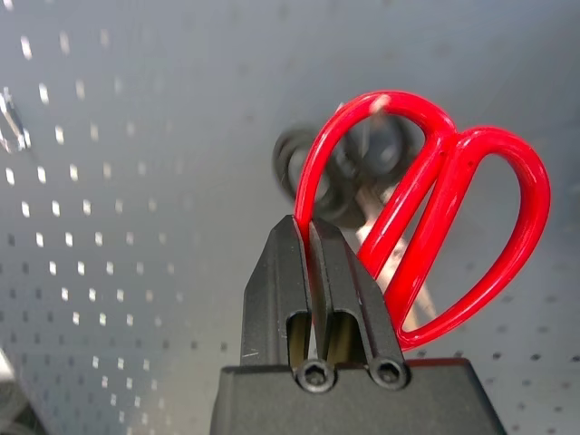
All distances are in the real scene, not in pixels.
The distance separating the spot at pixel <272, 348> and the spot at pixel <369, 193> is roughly 13 cm.
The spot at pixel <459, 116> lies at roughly 18 cm from the camera.
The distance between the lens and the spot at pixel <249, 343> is 8 cm.
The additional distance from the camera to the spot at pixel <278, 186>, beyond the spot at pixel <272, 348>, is 14 cm.
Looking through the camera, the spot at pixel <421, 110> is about 11 cm away.
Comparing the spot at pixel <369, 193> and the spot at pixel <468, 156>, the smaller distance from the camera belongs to the spot at pixel <468, 156>.
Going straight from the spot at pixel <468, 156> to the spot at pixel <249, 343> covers 8 cm.
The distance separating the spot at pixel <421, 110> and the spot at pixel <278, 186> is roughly 11 cm.
